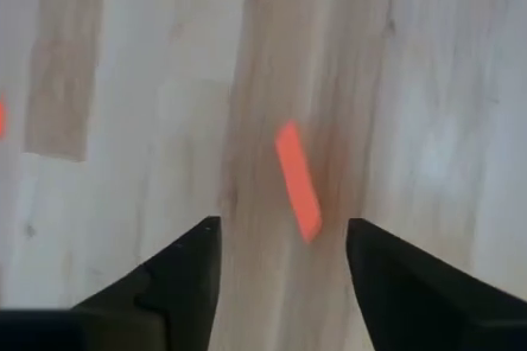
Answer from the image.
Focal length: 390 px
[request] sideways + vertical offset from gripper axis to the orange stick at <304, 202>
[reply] The gripper should go 0.7 inches to the right and 1.3 inches down.
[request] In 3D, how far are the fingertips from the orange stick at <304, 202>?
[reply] Close to 3.8 inches.
